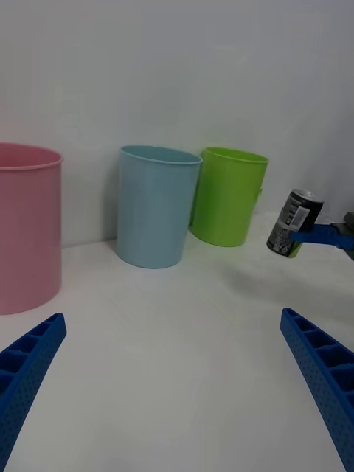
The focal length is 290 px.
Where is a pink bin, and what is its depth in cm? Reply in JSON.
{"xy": [29, 186], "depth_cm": 34.4}
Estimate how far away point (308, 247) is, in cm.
83.2
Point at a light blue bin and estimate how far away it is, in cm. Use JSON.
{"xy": [155, 199], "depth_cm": 49.7}
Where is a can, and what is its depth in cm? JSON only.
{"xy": [300, 210], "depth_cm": 44.2}
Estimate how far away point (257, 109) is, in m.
0.750
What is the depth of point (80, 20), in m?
0.441
